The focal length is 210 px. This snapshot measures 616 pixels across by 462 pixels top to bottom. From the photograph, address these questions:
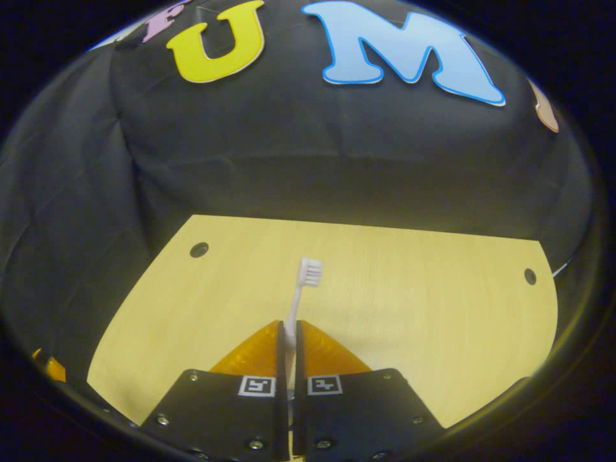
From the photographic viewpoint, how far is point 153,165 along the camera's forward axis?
0.612 m

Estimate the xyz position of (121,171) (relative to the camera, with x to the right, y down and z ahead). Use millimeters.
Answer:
(-750, -316, 582)

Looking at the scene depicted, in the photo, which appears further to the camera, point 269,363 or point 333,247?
point 333,247

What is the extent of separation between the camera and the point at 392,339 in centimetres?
26.1

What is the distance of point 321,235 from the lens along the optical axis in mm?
483

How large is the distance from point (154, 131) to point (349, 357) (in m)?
0.826

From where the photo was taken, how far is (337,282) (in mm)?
371

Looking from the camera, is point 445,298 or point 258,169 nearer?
point 445,298

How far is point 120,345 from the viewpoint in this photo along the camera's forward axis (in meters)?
0.244

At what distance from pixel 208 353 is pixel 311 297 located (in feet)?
0.689

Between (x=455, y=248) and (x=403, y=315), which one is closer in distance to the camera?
(x=403, y=315)

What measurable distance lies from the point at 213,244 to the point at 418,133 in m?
0.545

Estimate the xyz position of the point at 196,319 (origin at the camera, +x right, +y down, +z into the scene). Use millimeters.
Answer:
(-203, 182, 315)

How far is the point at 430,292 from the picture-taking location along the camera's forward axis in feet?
1.058

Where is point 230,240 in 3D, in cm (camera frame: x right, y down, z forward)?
(-19.4, 2.3, 50.3)

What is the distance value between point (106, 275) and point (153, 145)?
0.690 meters

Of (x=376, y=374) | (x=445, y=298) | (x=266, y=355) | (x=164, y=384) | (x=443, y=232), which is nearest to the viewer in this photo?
(x=376, y=374)

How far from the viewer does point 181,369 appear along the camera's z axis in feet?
0.740

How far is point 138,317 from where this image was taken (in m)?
0.311

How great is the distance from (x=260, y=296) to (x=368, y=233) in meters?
0.287

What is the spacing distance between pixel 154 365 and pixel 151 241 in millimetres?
834

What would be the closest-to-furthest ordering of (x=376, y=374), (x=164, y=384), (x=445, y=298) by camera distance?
1. (x=376, y=374)
2. (x=164, y=384)
3. (x=445, y=298)

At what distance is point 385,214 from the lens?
1.571ft
